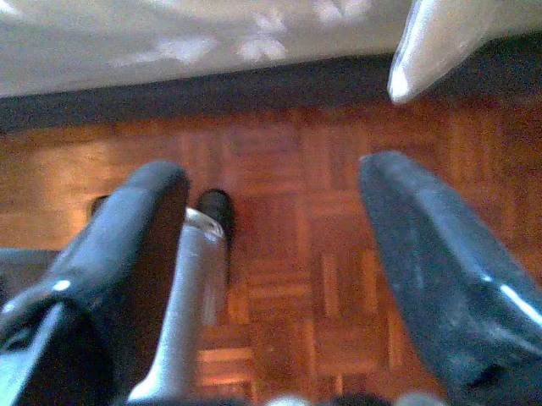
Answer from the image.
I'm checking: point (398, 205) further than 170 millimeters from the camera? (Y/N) N.
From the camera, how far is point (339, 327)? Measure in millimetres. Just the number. 702
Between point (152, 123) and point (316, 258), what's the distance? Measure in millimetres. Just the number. 406
